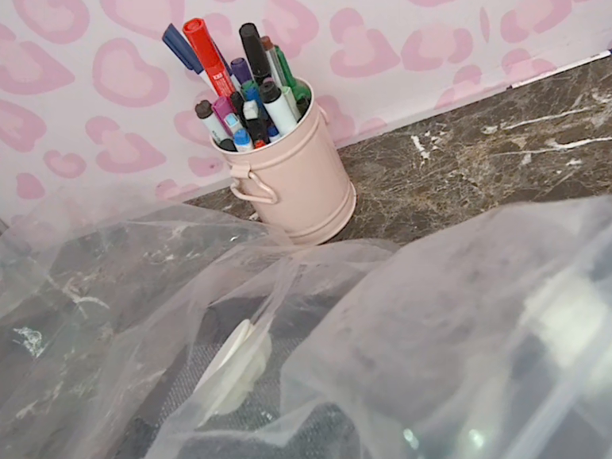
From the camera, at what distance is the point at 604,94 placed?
0.463m

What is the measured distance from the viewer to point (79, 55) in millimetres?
540

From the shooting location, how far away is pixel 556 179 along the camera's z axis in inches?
16.88

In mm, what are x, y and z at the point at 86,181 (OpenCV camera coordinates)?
(-235, -52, 638)

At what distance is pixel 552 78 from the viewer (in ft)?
1.662

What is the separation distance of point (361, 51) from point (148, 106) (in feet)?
0.736

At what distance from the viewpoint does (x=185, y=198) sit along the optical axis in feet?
2.044

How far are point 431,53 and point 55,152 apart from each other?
40.7 centimetres

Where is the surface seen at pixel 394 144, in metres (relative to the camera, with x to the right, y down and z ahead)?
(0.093, -0.083, 0.538)

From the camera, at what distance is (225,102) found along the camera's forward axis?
41.6 cm

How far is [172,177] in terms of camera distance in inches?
25.07

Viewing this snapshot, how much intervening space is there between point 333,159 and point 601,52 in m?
0.323

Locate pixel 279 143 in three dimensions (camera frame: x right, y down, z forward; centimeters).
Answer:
(-1.7, -6.3, 41.6)

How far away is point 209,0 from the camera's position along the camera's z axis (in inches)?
19.75

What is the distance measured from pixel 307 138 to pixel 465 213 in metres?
0.148

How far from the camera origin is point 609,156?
1.375ft
